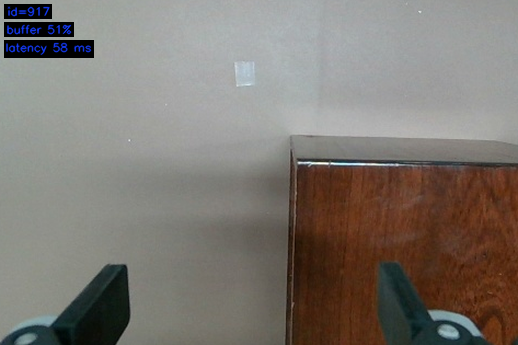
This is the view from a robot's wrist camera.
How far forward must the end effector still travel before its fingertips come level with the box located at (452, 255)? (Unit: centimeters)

About 15.5cm

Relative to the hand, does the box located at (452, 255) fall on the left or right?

Right

